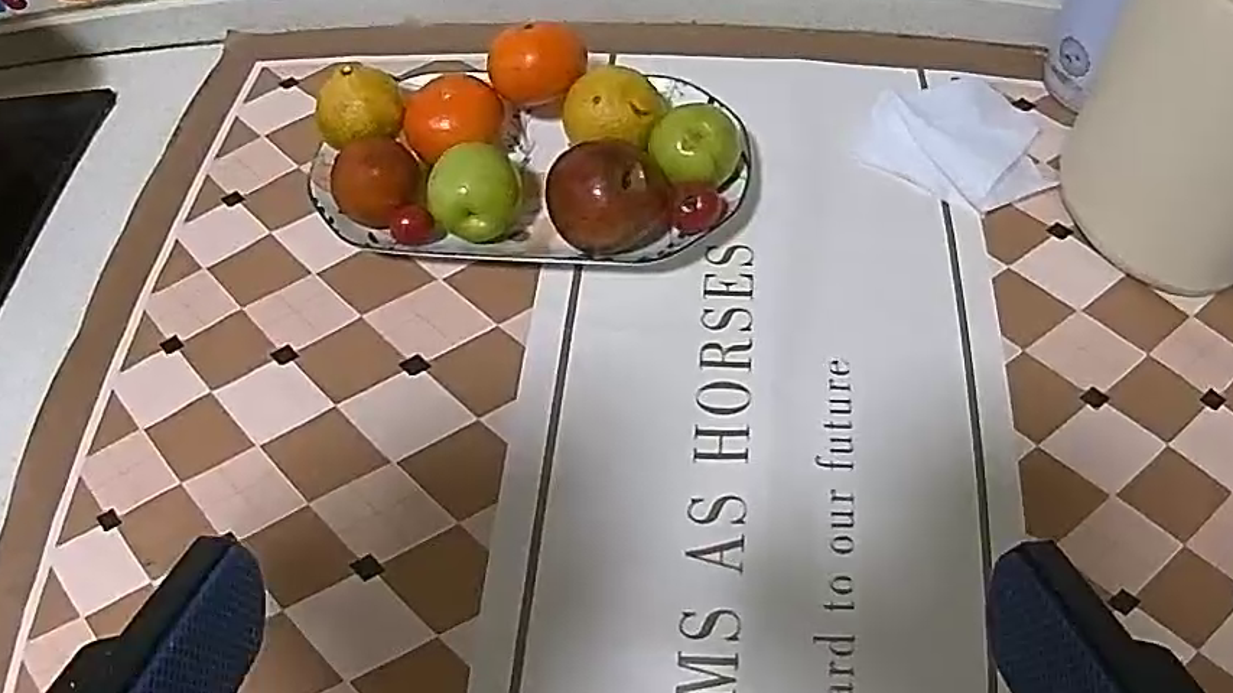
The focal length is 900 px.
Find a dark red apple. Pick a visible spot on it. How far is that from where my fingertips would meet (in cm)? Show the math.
Where the fingertips would meet: at (629, 539), depth ~ 12.9 cm
Dark red apple: at (608, 201), depth ~ 48.3 cm
Ahead = object depth - fingertip depth = 48.3 - 12.9 = 35.4 cm
Right of the fingertips ~ -0.8 cm
Down from the fingertips ~ -8.6 cm
Total distance = sqrt(ahead**2 + right**2 + down**2) = sqrt(35.4**2 + (-0.8)**2 + (-8.6)**2) = 36.4 cm
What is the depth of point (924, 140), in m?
0.557
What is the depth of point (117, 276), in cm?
55.3
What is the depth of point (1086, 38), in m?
0.547
